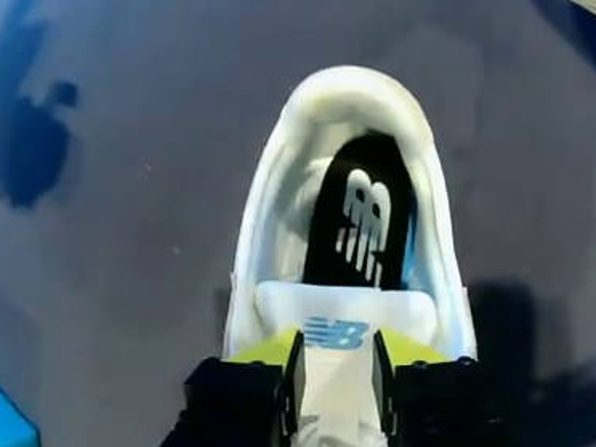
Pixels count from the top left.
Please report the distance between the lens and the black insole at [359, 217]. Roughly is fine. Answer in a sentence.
Its depth is about 16cm.
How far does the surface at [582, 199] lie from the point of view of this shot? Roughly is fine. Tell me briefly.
Roughly 19cm from the viewpoint.
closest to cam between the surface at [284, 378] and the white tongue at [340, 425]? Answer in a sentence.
The surface at [284, 378] is in front.
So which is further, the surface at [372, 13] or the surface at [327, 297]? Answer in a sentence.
The surface at [372, 13] is farther.
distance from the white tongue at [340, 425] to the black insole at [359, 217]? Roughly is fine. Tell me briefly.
~9cm
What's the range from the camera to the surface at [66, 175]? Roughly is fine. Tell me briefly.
25cm, roughly.
